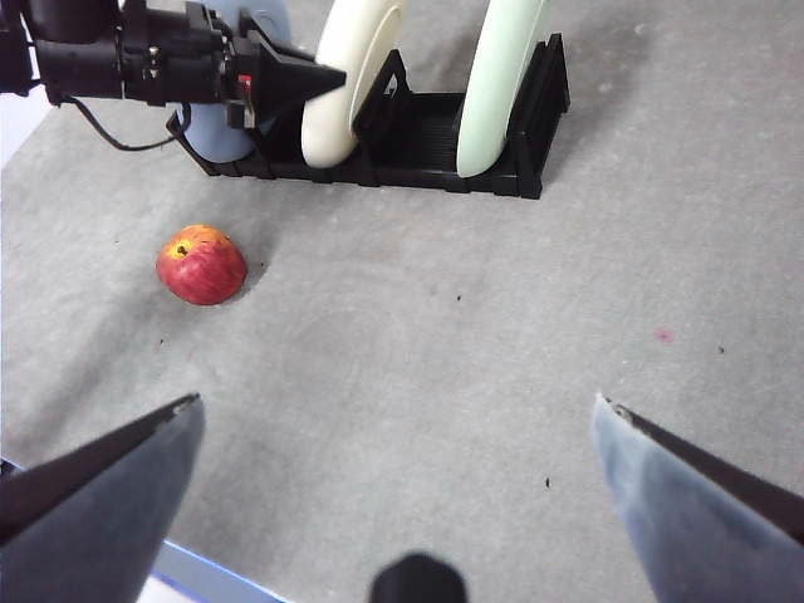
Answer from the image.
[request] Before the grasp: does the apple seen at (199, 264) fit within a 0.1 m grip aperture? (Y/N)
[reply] Y
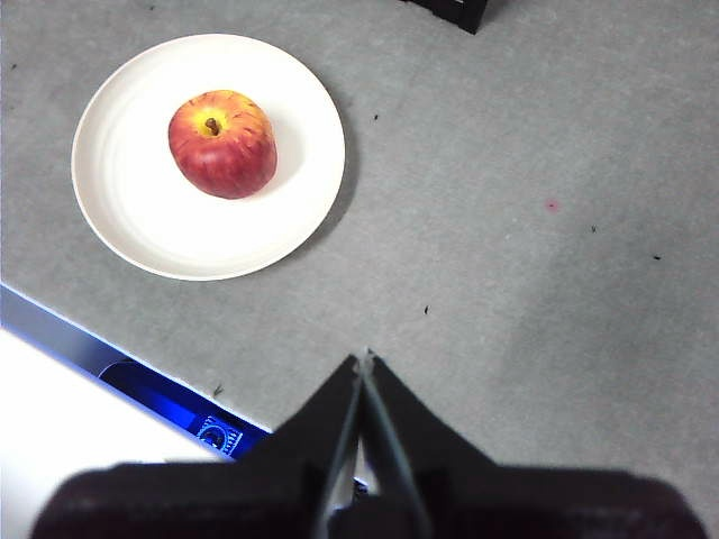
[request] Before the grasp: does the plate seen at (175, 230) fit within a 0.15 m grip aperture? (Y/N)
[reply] N
